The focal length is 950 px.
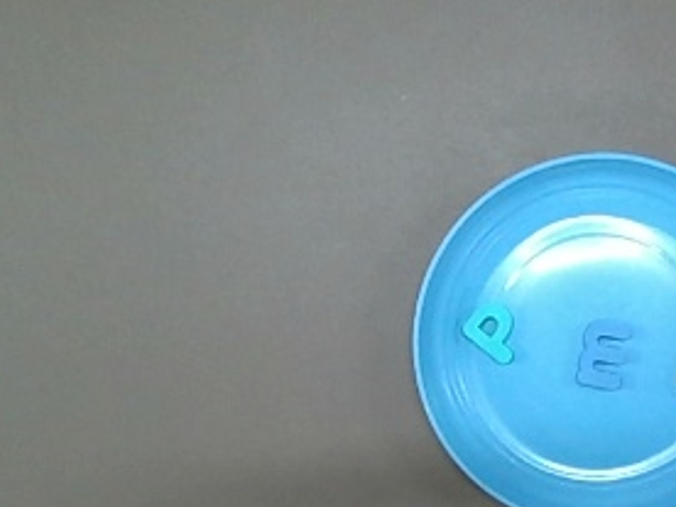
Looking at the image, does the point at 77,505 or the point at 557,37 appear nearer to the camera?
the point at 557,37

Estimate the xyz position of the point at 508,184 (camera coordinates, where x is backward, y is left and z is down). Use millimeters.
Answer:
(-488, -87, -35)

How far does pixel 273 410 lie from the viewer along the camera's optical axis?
1.742 feet

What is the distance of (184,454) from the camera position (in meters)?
0.538

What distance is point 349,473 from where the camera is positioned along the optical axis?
523mm

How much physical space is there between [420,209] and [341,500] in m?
0.166

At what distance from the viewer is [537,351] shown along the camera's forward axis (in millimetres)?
501

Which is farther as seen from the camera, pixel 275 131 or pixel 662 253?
pixel 275 131

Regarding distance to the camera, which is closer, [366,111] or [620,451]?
[620,451]

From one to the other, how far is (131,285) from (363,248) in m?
0.128

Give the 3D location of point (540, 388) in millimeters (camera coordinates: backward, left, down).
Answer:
(-500, -108, 72)

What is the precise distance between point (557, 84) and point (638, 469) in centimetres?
21.2

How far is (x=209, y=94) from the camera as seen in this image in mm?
541

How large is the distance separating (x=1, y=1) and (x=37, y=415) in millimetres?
220

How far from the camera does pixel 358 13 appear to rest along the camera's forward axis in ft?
1.737

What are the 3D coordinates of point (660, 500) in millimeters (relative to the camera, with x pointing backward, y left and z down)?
(-476, -170, 131)

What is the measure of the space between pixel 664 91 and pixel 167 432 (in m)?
0.328

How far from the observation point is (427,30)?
52.3 cm

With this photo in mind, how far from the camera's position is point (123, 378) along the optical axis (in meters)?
0.545

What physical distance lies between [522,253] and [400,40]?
130mm

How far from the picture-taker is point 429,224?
520mm
